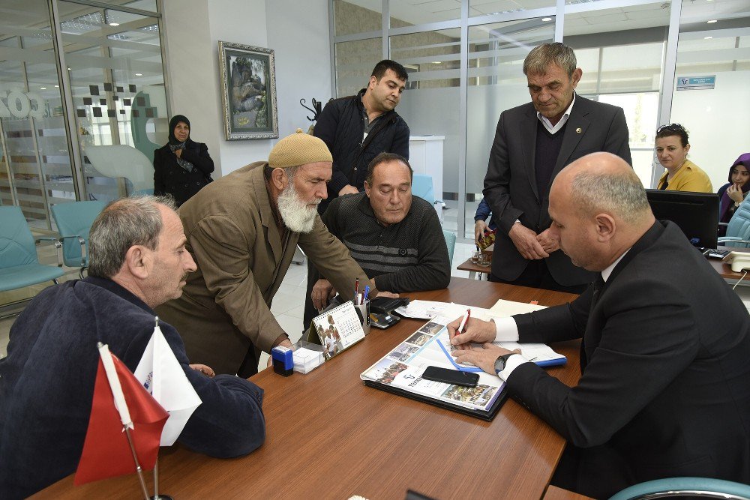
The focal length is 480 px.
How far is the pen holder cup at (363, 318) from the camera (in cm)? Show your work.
Opposite edges: (362, 300), (364, 334)
Actual span ≈ 12.8 cm
Span in the image = √((364 - 362)² + (334 - 300)²) = 34 px
Distance from the camera = focal length × actual span / span in the image = 480 × 12.8 / 34 = 180.7 cm
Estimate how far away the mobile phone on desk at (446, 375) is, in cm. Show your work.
Opposite edges: (423, 371), (478, 382)
Actual span ≈ 16.2 cm
Span in the image = √((478 - 423)² + (382 - 371)²) = 56 px
Distance from the camera = focal length × actual span / span in the image = 480 × 16.2 / 56 = 138.9 cm
